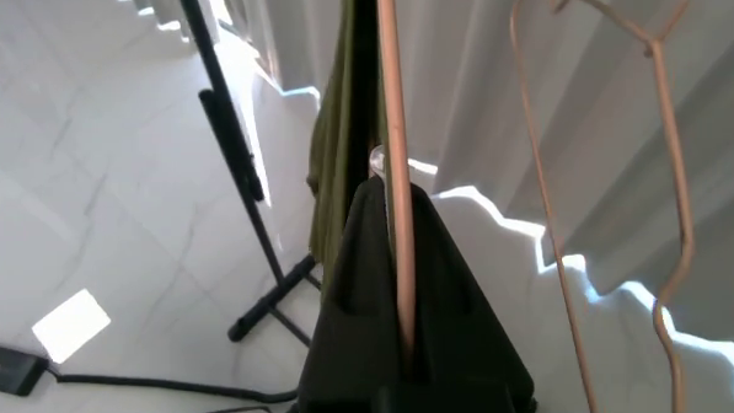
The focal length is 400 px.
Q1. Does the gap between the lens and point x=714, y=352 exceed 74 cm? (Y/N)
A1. Y

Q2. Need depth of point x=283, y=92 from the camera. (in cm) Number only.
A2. 167

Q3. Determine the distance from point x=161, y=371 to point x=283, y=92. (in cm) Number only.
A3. 113

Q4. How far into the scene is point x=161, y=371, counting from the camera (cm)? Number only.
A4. 106

